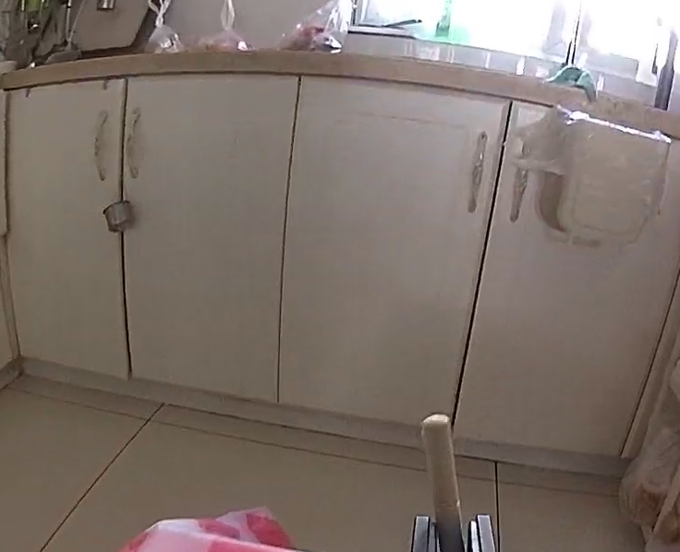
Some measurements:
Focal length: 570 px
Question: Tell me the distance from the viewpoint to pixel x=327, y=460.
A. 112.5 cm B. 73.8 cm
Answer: A

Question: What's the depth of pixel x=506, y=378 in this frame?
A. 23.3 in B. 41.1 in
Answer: B

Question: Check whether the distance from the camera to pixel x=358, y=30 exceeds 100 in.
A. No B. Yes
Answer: A

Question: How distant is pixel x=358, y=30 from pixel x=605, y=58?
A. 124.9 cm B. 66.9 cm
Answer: B

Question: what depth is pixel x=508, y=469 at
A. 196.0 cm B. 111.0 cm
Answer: B

